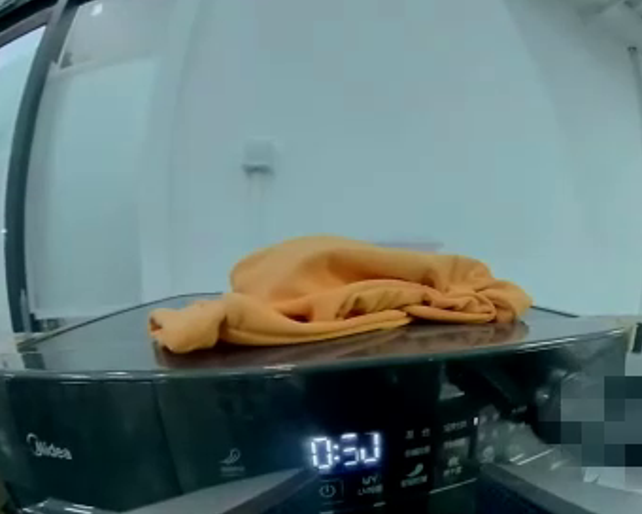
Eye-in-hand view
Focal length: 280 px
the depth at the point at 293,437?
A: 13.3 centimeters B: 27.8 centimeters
A
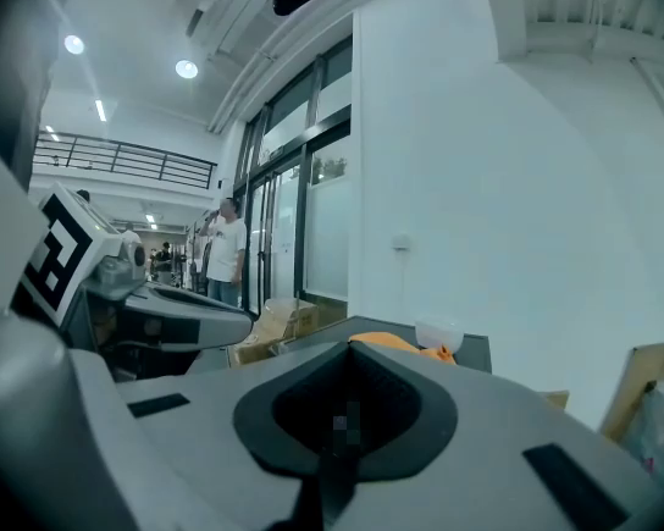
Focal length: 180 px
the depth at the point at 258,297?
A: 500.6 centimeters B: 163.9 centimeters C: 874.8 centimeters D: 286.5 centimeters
D
